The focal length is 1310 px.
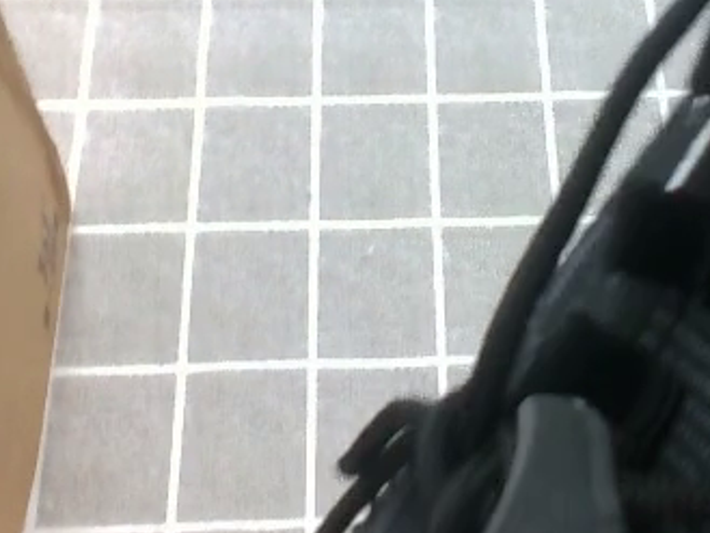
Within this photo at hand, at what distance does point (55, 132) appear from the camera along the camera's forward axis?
440 millimetres

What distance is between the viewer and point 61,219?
1.347ft

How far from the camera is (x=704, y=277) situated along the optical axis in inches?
5.30

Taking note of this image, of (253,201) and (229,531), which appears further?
(253,201)

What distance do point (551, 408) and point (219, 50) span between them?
357mm

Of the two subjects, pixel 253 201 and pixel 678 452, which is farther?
pixel 253 201

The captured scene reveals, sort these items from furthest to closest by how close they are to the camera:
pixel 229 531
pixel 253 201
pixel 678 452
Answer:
pixel 253 201, pixel 229 531, pixel 678 452

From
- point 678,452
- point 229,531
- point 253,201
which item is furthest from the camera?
point 253,201

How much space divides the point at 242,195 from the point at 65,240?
57mm

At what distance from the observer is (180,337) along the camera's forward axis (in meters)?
0.404

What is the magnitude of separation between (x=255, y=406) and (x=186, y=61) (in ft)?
0.427

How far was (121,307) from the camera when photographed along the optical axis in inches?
16.11

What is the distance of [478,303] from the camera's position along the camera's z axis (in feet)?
1.325

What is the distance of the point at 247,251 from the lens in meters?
0.416

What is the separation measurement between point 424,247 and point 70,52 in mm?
143

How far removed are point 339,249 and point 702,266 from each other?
283 mm

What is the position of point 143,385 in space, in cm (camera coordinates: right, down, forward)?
(-6.3, 3.5, 39.7)

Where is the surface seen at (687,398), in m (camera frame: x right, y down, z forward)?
(0.034, 0.014, 0.133)

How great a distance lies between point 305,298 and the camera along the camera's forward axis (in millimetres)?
407

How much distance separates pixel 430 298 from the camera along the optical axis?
405 millimetres

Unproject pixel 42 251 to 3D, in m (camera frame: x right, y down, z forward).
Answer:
(-0.090, -0.004, 0.385)

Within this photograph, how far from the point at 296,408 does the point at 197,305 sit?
4.7cm
